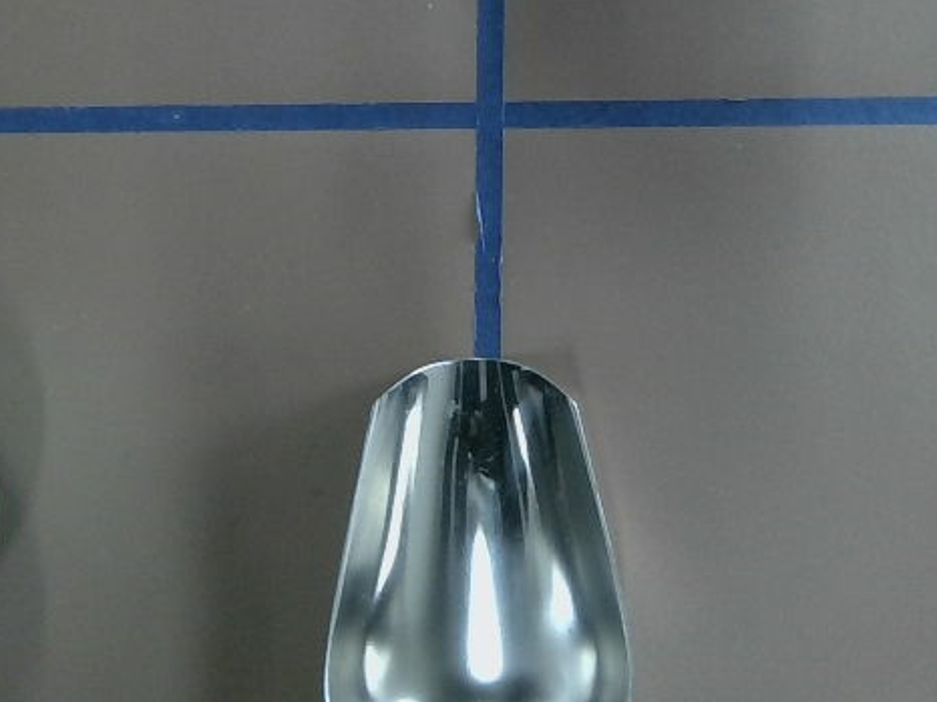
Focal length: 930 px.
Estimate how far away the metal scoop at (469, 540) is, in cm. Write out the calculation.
Real size: about 8.9 cm
Edge pixels: (346, 540), (608, 540)
Size in pixels = 608 - 346 = 262 px
Distance = focal length * real size / size in pixels = 930 * 8.9 / 262 = 31.6 cm
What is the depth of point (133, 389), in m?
0.349
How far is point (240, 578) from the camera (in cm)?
34.3
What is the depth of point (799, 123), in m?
0.336
